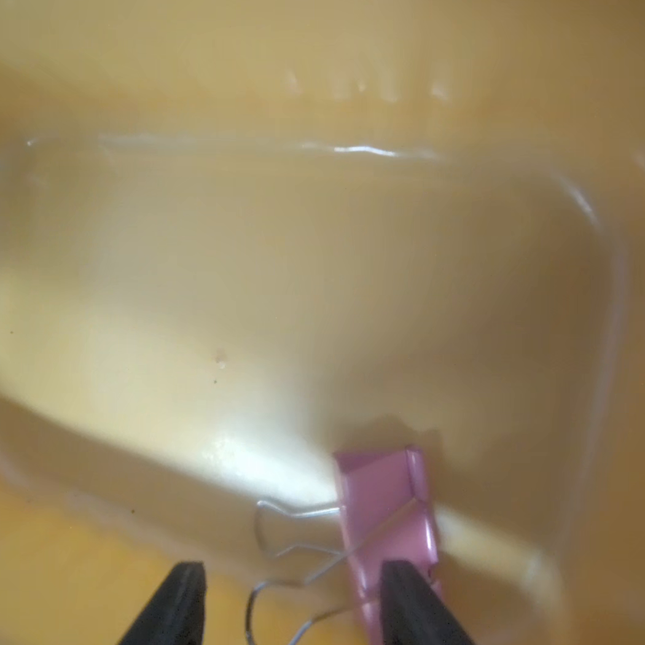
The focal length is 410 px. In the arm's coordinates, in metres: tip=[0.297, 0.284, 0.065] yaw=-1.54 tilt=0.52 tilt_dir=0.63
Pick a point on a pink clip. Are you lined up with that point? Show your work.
Pink clip: at (380, 480)
Where the gripper would land: (315, 510)
Gap right in the image: about 0.021 m
Gap up in the image: about 0.015 m
Image right, in the arm's axes = (cos(yaw), sin(yaw)) = (cos(-1.54), sin(-1.54)) = (0.031, -1.000)
Image up, in the arm's axes = (-sin(yaw), cos(yaw)) = (1.000, 0.031)
Move = gap right * image right + gap up * image up = 0.021 * (0.031, -1.000) + 0.015 * (1.000, 0.031) = (0.016, -0.021) m
Goal = tip + move = (0.297, 0.284) + (0.016, -0.021) = (0.313, 0.263) m
Distance to move = sqrt(0.016^2 + (-0.021)^2) = 0.026 m
Lined up (within 0.02 m)? 0.026 >= 0.02, so no
